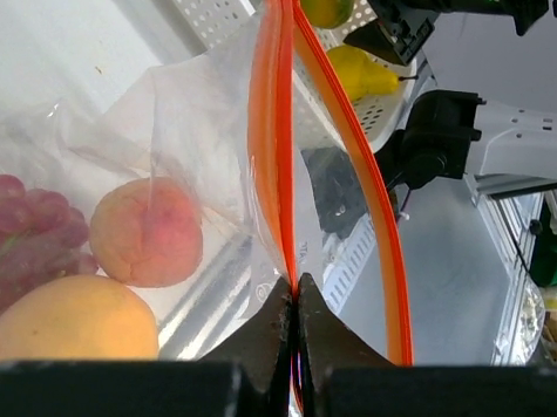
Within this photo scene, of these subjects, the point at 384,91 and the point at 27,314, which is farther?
the point at 384,91

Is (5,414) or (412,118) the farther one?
(412,118)

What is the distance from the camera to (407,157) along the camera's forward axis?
48.0 centimetres

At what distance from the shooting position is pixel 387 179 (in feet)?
1.68

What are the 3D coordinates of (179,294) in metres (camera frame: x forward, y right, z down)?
(0.367, -0.078, 0.069)

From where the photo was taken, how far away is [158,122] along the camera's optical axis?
367 millimetres

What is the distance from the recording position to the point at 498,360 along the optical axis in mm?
790

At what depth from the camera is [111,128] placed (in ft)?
1.14

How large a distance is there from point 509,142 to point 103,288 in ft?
1.25

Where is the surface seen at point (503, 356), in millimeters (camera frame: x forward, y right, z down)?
(810, 415, 273)

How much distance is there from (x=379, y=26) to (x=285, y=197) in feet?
1.25

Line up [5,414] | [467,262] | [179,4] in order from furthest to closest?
[467,262] > [179,4] > [5,414]

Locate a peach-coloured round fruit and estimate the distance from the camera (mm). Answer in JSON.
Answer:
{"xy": [147, 231], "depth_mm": 283}

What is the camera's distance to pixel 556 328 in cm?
334.3

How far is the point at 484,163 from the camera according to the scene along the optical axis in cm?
45.4

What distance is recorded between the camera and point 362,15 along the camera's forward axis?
1.821 feet

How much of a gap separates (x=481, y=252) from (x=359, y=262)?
0.38 metres

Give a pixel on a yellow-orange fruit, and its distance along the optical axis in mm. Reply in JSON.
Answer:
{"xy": [62, 325], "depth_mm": 225}

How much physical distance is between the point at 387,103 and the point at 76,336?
0.40 meters

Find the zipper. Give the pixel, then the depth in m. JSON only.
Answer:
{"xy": [271, 118], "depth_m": 0.145}
